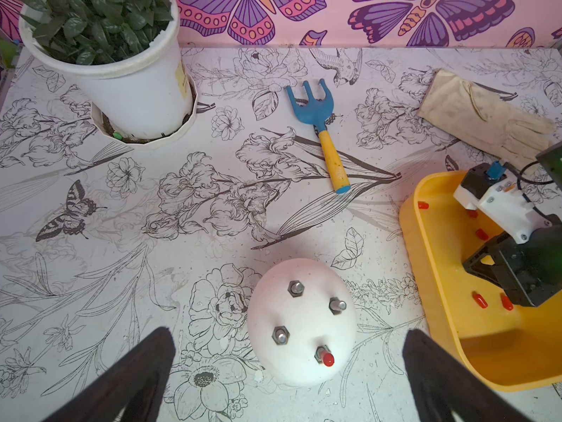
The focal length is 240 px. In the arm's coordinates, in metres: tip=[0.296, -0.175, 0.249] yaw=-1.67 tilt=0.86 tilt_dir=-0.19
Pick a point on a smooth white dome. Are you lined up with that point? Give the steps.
Smooth white dome: at (303, 370)
Spot straight below the gripper: (274, 325)
Offset right in the picture ≈ 0.027 m
Offset up in the picture ≈ -0.035 m
Picture right, in the arm's axes = (cos(yaw), sin(yaw)) = (cos(-1.67), sin(-1.67)) = (-0.099, -0.995)
Picture up, in the arm's axes = (-sin(yaw), cos(yaw)) = (0.995, -0.099)
Move = offset right * picture right + offset up * picture up = 0.027 * (-0.099, -0.995) + (-0.035) * (0.995, -0.099) = (-0.037, -0.023) m
Target = tip + move = (0.296, -0.175) + (-0.037, -0.023) = (0.259, -0.198) m
Length of the move = sqrt((-0.037)^2 + (-0.023)^2) = 0.044 m
Lined up (within 0.02 m)? 0.044 >= 0.02, so no
